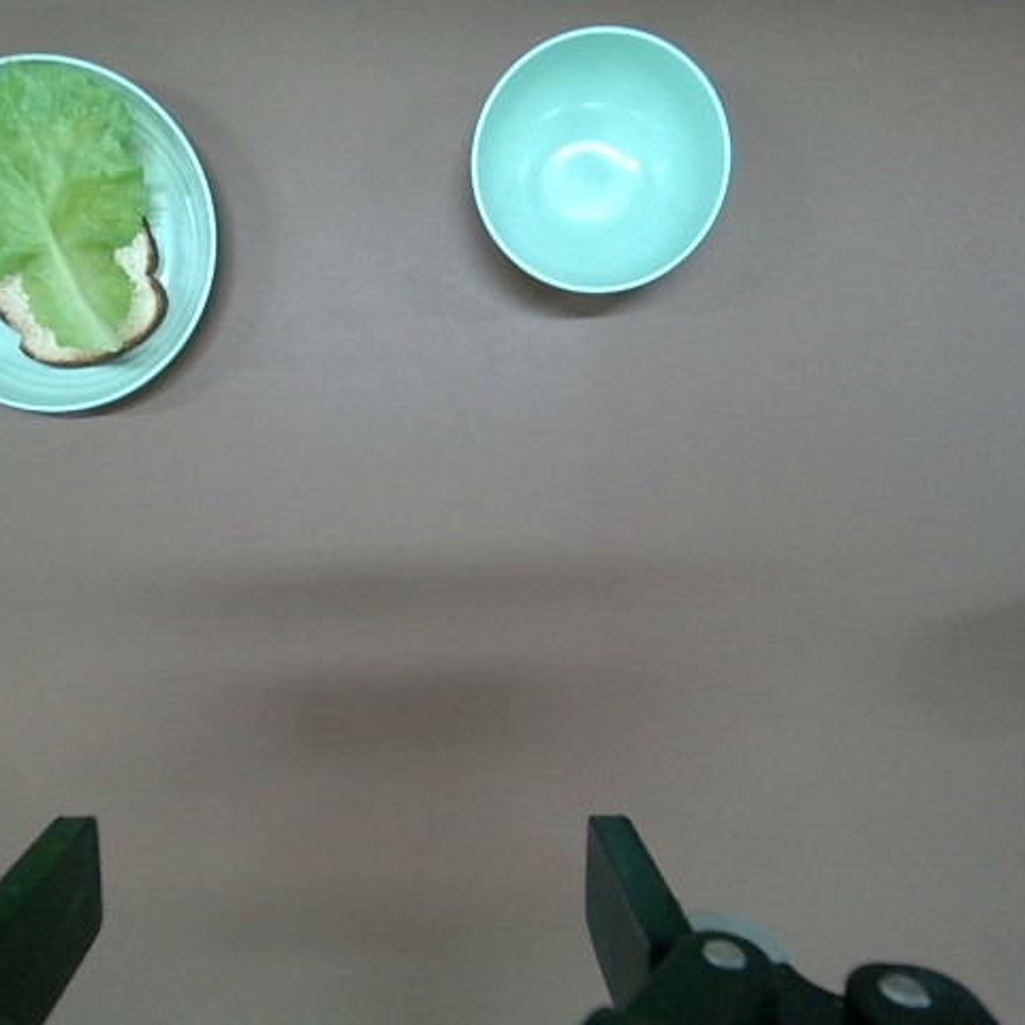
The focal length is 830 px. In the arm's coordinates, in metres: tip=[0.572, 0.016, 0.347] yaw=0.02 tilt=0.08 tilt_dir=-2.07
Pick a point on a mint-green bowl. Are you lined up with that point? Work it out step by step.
Mint-green bowl: pixel (601, 148)
Where the gripper would land: (403, 533)
Error right in the image ≈ 0.117 m
Error up in the image ≈ 0.221 m
Image right, in the arm's axes = (cos(yaw), sin(yaw)) = (cos(0.02), sin(0.02)) = (1.000, 0.020)
Image up, in the arm's axes = (-sin(yaw), cos(yaw)) = (-0.020, 1.000)
Move = error right · image right + error up · image up = 0.117 · (1.000, 0.020) + 0.221 · (-0.020, 1.000) = (0.113, 0.223) m
Target = tip + move = (0.572, 0.016) + (0.113, 0.223) = (0.685, 0.239) m
Distance to move = √(0.113² + 0.223²) = 0.250 m
Lined up (within 0.02 m)? 0.250 ≥ 0.02, so no
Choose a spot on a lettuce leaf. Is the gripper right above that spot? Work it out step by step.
Lettuce leaf: pixel (52, 197)
Where the gripper would land: (403, 533)
Error right in the image ≈ -0.190 m
Error up in the image ≈ 0.199 m
Image right, in the arm's axes = (cos(yaw), sin(yaw)) = (cos(0.02), sin(0.02)) = (1.000, 0.020)
Image up, in the arm's axes = (-sin(yaw), cos(yaw)) = (-0.020, 1.000)
Move = error right · image right + error up · image up = -0.190 · (1.000, 0.020) + 0.199 · (-0.020, 1.000) = (-0.194, 0.195) m
Target = tip + move = (0.572, 0.016) + (-0.194, 0.195) = (0.378, 0.211) m
Distance to move = √((-0.194)² + 0.195²) = 0.275 m
Lined up (within 0.02 m)? 0.275 ≥ 0.02, so no
